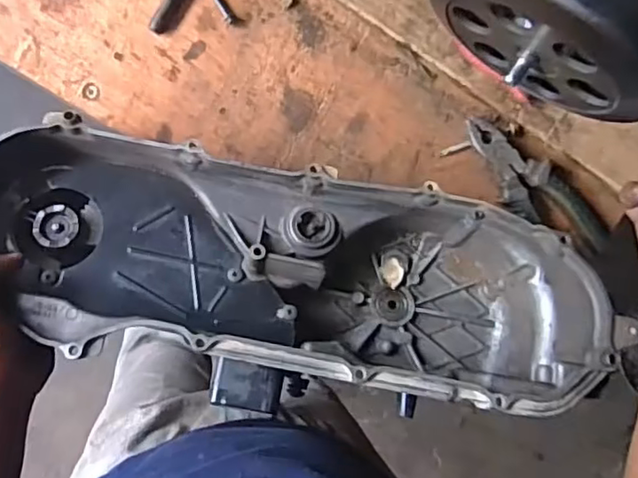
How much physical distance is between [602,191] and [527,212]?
0.076 m

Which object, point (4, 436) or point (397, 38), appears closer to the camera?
point (4, 436)

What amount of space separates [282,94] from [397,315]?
215 millimetres

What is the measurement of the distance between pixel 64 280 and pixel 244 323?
0.147m

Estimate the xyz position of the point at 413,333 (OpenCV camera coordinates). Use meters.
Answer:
(0.079, 0.081, 0.538)

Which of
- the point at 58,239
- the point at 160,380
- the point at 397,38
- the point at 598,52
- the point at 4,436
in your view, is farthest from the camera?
the point at 160,380

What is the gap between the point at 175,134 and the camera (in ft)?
1.710

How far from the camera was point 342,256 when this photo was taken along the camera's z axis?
0.531 metres

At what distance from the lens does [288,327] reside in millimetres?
487

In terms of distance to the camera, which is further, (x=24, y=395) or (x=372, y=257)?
(x=372, y=257)

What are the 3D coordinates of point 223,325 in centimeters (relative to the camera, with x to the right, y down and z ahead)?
(-7.7, 6.8, 48.2)

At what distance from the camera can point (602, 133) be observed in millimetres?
575

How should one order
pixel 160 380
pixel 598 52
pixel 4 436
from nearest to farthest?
pixel 598 52 < pixel 4 436 < pixel 160 380

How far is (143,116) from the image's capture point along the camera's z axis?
516mm

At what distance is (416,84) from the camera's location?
55.0 centimetres

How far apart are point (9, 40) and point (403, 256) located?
380 millimetres

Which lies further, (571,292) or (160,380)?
(160,380)

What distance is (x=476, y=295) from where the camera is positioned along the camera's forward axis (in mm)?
555

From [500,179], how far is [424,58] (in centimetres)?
12.4

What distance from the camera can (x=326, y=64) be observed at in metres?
0.537

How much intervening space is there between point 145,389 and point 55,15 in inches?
15.74

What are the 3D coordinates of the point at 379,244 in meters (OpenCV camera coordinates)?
(0.051, 0.005, 0.544)

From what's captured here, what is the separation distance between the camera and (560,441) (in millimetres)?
1364
